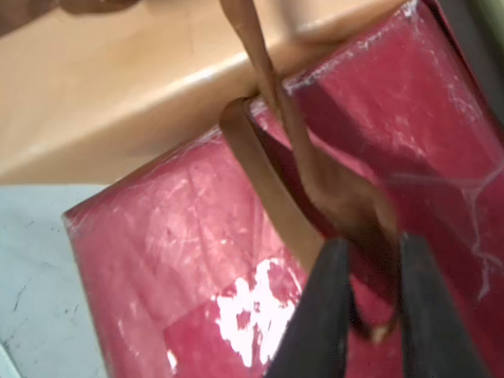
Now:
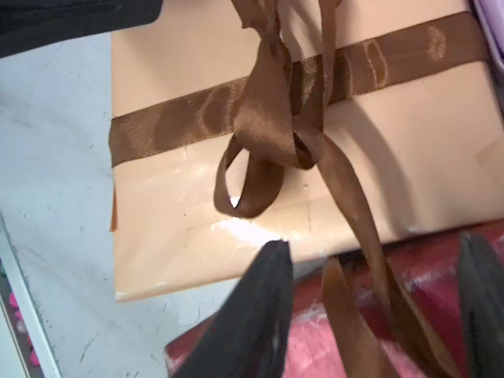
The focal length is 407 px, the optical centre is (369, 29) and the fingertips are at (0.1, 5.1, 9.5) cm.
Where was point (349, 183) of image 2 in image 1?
out of view
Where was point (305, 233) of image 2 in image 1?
[186, 57]
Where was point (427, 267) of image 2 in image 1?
[324, 61]
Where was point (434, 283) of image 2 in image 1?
[332, 70]
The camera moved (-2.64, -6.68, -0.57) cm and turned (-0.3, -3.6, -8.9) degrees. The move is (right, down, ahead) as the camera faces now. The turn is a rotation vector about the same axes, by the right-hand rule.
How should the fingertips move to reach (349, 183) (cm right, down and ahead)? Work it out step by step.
Match in image 1: out of view, so can't triangulate
Estimated depth: about 14.0 cm
Right of the camera: about -0.7 cm
Down from the camera: about 4.9 cm
From the fingertips = (right, down, depth) - fingertips = (-0.7, 4.9, 14.0) - (0.1, 5.1, 9.5) = (-0.8, -0.2, 4.5) cm
If I closed now, would that point be between the fingertips? no
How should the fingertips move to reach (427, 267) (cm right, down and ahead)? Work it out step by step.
Match in image 1: (324, 61)
Lens distortion: small
Without the rotation = (324, 61) rotated by (0.3, 3.6, 8.9) degrees = (345, 53)
Parallax in y = 53 - 267 = -214 px
Pixels from centre = 53 - 29 = 24 px
Depth = (focal length * move down - pixels from centre * move ahead) / parallax = (407 * (-6.68) - 24 * (-0.57)) / (-214) = (-2718.76 - (-13.68)) / (-214) = -2705.08 / (-214) = 12.6 cm
Right of the camera: about 1.8 cm
Down from the camera: about 6.8 cm
From the fingertips = (right, down, depth) - fingertips = (1.8, 6.8, 12.6) - (0.1, 5.1, 9.5) = (1.7, 1.7, 3.1) cm
If I closed now, would that point be between the fingertips? no
